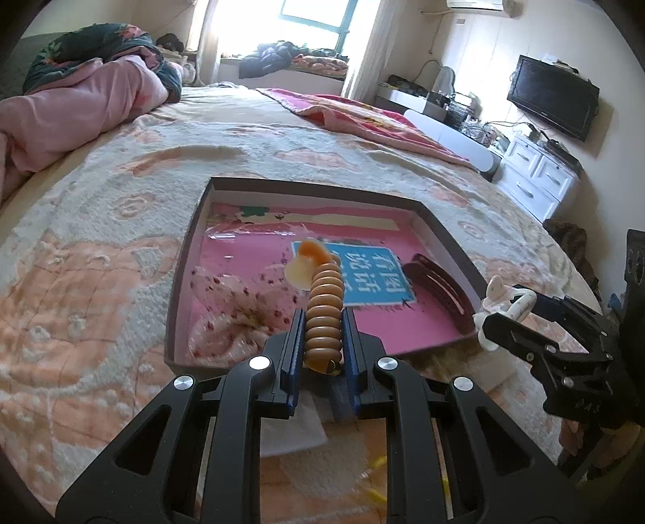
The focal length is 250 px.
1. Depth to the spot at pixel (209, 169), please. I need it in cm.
The depth is 36 centimeters.
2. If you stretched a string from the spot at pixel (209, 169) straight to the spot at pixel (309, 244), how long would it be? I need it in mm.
Around 308 millimeters, point to point.
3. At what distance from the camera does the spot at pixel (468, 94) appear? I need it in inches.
67 inches from the camera.
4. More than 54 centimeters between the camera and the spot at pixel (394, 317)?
Nope
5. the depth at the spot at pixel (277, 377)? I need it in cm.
Roughly 8 centimeters from the viewpoint.
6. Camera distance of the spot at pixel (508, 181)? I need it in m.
I'd estimate 1.29 meters.
